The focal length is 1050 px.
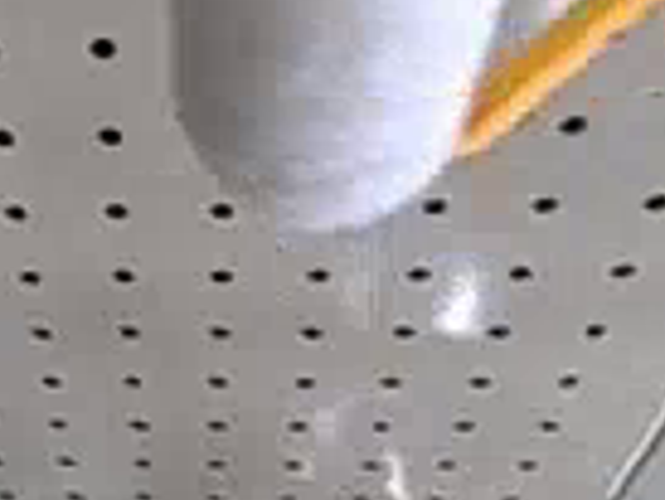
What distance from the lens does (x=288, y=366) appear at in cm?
35.7

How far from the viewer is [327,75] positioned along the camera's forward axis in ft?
0.408

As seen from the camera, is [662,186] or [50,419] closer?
[662,186]

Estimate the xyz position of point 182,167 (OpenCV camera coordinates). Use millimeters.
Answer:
(-40, -22, 281)

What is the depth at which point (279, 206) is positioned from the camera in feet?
0.489

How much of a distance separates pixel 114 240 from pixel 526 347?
139 millimetres

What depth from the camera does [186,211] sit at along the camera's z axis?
29.5 centimetres

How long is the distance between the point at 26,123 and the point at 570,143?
0.138m

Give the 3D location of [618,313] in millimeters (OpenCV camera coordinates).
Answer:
(83, 19, 347)

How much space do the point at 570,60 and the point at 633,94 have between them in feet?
0.426

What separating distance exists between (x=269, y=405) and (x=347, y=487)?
70mm

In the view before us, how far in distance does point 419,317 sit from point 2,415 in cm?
15.2

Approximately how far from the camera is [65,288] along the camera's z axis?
0.316 metres

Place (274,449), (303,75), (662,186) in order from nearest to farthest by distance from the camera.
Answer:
(303,75)
(662,186)
(274,449)

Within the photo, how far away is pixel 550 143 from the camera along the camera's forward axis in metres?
0.288

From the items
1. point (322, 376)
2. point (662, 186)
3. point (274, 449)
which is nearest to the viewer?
point (662, 186)

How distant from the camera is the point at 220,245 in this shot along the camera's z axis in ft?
1.006

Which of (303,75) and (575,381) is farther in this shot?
(575,381)

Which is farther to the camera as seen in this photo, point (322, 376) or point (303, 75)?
point (322, 376)

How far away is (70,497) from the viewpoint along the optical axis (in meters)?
0.420

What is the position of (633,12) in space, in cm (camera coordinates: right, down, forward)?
(3.7, -3.1, 15.2)

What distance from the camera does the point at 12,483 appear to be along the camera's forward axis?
407 mm

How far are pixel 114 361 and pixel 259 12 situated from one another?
245 mm
